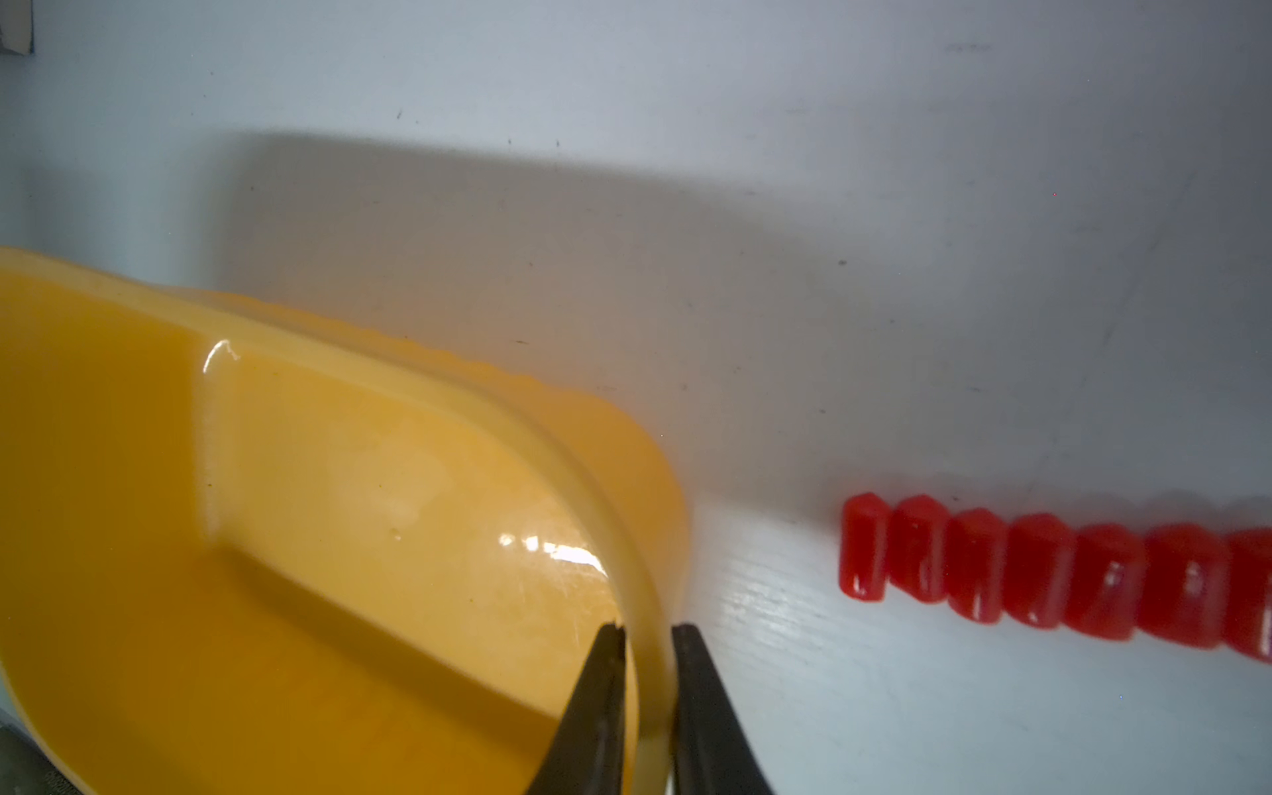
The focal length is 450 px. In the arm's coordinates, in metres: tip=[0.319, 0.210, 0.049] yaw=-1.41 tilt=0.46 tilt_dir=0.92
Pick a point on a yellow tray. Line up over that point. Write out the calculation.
Yellow tray: at (328, 534)
Going straight down, the gripper lands at: (685, 556)
Error right in the picture ≈ -0.151 m
Error up in the picture ≈ -0.016 m, ignoring height (the point only appears above the landing spot because of the viewpoint)
Picture right, in the arm's axes = (cos(yaw), sin(yaw)) = (cos(-1.41), sin(-1.41)) = (0.160, -0.987)
Picture up, in the arm's axes = (-sin(yaw), cos(yaw)) = (0.987, 0.160)
Move = error right * picture right + error up * picture up = -0.151 * (0.160, -0.987) + (-0.016) * (0.987, 0.160) = (-0.040, 0.146) m
Target = tip + move = (0.319, 0.210) + (-0.040, 0.146) = (0.279, 0.356) m
Length of the move = sqrt((-0.040)^2 + 0.146^2) = 0.151 m
Lined up before the move (within 0.02 m)? 0.151 >= 0.02, so no
